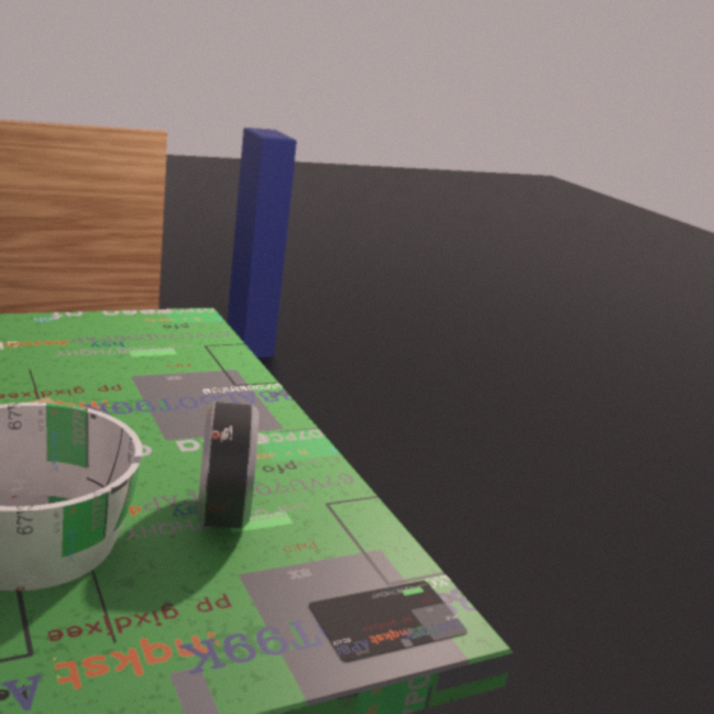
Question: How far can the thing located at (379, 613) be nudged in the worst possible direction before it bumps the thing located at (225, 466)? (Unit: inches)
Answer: 3

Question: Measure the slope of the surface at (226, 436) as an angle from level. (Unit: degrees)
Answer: 35

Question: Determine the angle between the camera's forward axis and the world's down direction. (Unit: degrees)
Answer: 68

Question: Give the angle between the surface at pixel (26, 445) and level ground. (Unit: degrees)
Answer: 77

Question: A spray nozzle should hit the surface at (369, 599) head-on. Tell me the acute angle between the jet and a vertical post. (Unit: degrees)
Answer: 0

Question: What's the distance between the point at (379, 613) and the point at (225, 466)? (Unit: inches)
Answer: 5

